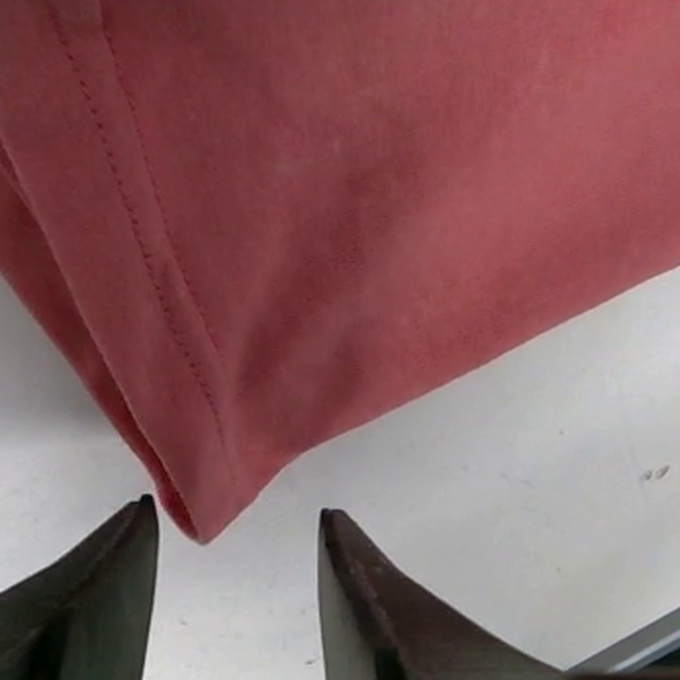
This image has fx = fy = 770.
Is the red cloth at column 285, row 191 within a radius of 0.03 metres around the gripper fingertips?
no
